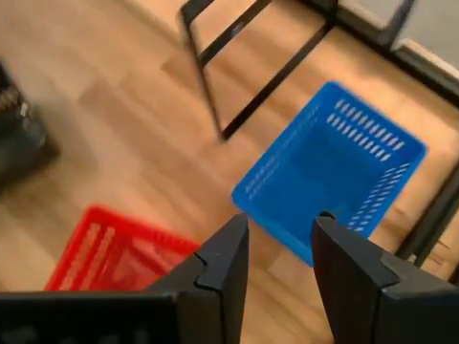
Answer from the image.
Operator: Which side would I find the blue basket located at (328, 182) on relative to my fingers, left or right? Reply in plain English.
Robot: Right.
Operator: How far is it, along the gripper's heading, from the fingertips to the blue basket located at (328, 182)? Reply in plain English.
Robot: 21.4 cm more.
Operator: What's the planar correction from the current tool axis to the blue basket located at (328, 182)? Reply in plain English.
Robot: Move 7.1 cm to the right and 7.1 cm down.
